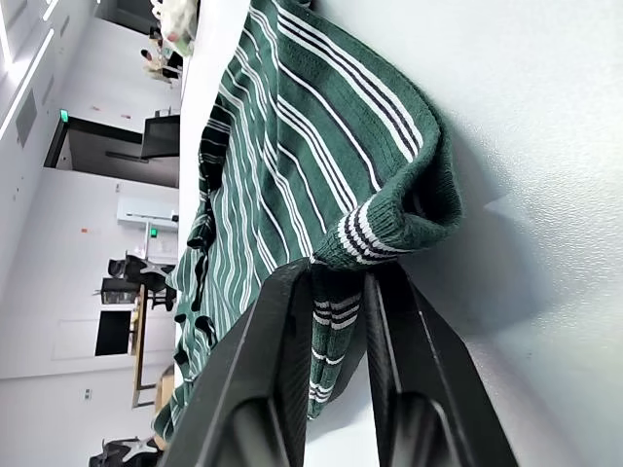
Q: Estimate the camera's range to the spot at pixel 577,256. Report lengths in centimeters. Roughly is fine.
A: 6 centimeters
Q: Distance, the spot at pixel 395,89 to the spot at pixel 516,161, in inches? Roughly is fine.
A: 2 inches
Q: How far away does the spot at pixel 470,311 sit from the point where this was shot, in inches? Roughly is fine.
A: 3 inches
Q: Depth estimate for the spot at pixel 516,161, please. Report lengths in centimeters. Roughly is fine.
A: 7 centimeters
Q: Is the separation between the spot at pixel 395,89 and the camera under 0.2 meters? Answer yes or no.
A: Yes
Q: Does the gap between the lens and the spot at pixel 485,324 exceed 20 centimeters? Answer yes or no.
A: No
